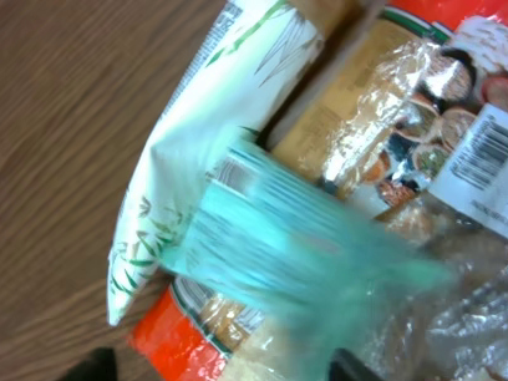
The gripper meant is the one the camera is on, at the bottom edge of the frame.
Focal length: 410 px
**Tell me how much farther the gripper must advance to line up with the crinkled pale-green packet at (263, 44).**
Close to 12.5 cm.

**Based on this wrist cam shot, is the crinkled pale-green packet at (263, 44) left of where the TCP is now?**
no

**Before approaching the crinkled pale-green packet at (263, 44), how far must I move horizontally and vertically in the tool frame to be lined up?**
It's 1.8 cm right and 6.9 cm up in the gripper's frame.

